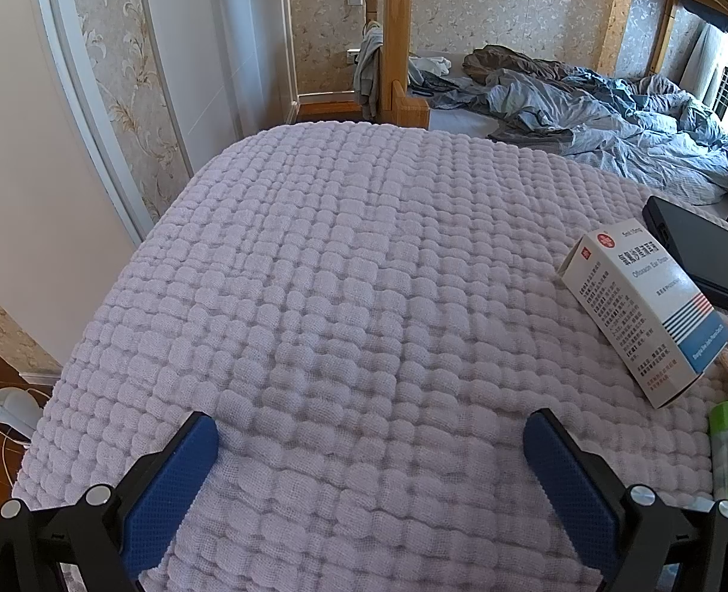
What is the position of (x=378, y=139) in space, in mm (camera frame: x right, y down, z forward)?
(9, -98, 215)

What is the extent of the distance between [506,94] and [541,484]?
4.564 ft

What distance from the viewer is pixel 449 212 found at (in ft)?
0.559

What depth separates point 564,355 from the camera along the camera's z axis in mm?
121

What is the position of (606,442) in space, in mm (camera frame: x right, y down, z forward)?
(84, 49, 99)

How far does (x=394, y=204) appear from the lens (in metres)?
0.173

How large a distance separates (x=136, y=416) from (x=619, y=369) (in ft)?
0.595

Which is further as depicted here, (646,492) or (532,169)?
(532,169)

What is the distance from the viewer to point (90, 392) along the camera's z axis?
0.368ft

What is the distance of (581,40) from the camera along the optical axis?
1.725 meters

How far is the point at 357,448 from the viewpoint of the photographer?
10.4 cm

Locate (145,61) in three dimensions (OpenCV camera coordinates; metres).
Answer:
(-0.355, -0.390, 0.433)

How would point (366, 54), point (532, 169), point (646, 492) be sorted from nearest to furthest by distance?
1. point (646, 492)
2. point (532, 169)
3. point (366, 54)

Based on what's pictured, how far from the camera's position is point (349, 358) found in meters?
0.123

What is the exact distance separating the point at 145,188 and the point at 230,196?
0.445m

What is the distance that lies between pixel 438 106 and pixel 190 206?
3.973ft

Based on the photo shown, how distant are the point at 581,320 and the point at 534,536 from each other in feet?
0.281

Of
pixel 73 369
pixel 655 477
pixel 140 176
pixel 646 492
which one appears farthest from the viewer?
pixel 140 176

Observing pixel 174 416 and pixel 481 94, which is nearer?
pixel 174 416

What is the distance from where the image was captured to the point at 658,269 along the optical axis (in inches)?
4.29

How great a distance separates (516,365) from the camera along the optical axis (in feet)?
0.392

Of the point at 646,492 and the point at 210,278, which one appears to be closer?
the point at 646,492
